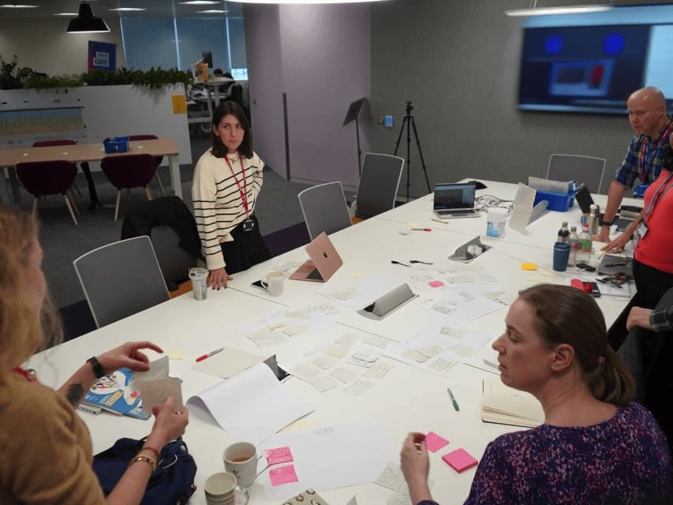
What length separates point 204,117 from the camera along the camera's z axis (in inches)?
480

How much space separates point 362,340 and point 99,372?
1.03m

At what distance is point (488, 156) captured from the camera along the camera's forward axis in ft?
20.4

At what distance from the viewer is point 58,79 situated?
27.5 feet

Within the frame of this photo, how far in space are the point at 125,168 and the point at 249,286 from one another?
414cm

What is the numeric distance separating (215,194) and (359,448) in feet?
5.59

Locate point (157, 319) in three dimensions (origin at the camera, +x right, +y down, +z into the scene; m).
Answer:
(-0.80, 0.30, 2.47)

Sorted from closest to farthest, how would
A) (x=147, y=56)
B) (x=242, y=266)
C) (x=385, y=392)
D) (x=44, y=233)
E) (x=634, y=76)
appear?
(x=385, y=392), (x=242, y=266), (x=634, y=76), (x=44, y=233), (x=147, y=56)

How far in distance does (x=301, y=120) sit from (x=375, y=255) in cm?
513

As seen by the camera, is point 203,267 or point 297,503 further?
point 203,267

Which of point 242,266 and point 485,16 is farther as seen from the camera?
point 485,16

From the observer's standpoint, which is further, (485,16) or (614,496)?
(485,16)

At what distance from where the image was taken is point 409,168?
6.91m

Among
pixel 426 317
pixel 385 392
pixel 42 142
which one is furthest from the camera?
pixel 42 142

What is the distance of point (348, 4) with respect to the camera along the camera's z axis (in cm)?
682

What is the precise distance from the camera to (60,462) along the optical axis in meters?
0.92

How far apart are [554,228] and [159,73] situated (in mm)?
7213

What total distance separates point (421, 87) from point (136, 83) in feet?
16.1

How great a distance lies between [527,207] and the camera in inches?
140

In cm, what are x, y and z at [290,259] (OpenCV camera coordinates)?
(-26, 4, 315)

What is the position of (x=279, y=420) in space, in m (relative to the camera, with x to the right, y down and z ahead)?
(-0.18, 0.54, 1.79)

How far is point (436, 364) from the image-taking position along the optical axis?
209cm

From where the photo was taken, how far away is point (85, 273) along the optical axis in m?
2.50
